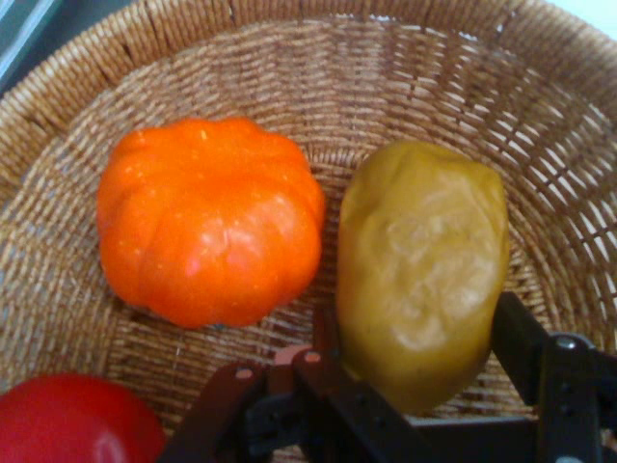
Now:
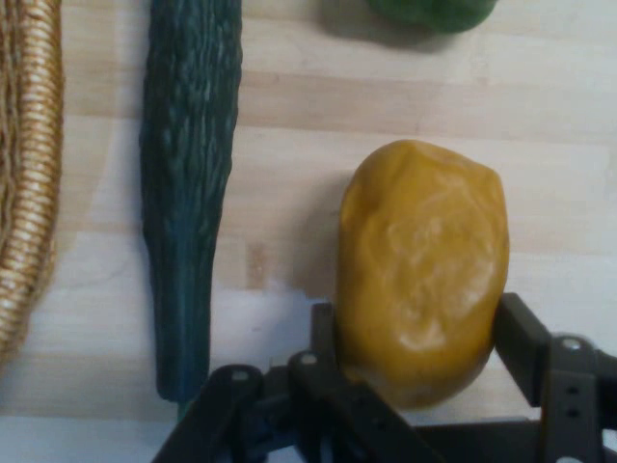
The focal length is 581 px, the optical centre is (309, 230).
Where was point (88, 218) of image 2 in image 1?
out of view
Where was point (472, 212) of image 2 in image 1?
moved
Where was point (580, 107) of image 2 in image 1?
out of view
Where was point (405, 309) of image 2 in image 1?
moved
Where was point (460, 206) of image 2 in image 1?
moved
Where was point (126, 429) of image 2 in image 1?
out of view
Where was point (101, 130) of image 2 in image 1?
out of view
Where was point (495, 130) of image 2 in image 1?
out of view
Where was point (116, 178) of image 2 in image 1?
out of view
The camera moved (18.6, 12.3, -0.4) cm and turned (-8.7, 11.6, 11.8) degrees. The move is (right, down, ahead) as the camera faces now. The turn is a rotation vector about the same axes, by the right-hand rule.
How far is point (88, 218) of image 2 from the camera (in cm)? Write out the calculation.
Match in image 1: out of view, so can't triangulate
Estimated depth ≈ 20.8 cm
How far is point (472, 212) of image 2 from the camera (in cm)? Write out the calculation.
Match in image 1: it moved, so can't triangulate
Estimated depth ≈ 16.3 cm
